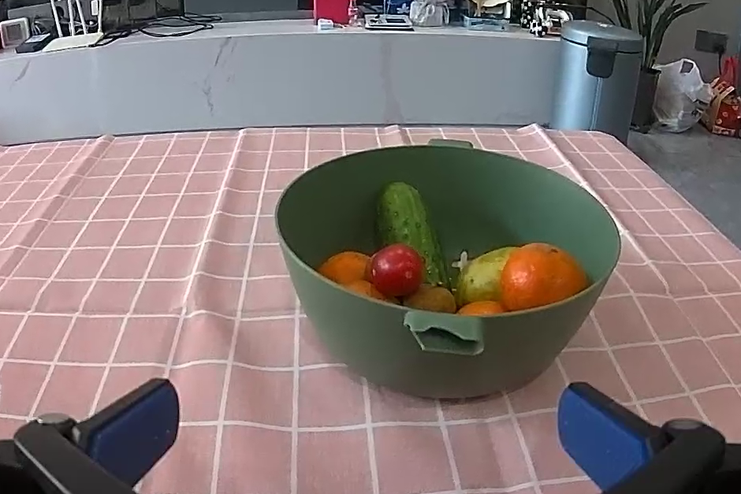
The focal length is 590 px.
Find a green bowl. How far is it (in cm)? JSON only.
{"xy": [507, 351], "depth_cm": 26.1}
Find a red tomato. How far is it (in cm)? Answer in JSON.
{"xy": [396, 269], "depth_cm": 28.8}
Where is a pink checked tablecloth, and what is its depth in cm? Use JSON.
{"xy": [65, 250], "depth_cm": 42.6}
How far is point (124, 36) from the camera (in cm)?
167.3
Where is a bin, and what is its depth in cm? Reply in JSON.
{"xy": [601, 77], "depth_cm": 143.8}
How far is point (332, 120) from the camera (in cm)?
178.9
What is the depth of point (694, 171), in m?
1.601
